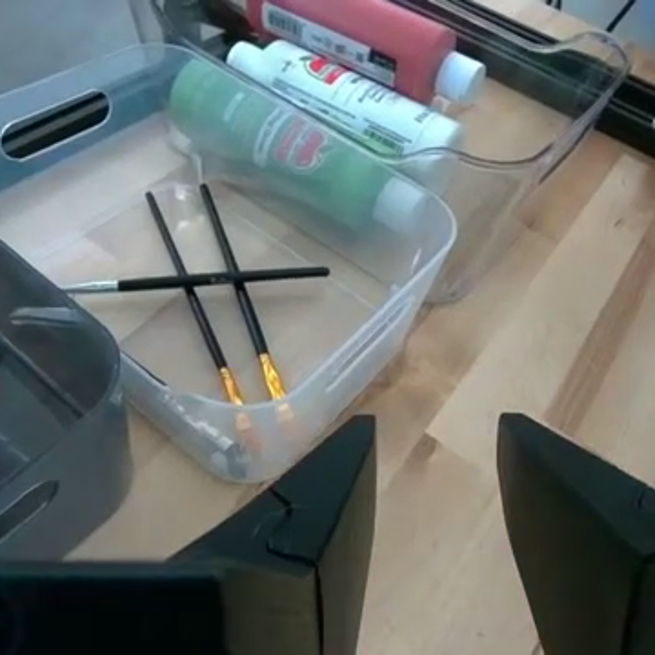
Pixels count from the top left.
Input: What's the minimum gripper opening that fits around the green tube?
Output: Measured across, the green tube comes to 4.6 centimeters.
Input: the depth at the green tube?
Output: The green tube is at a depth of 33.4 centimeters.
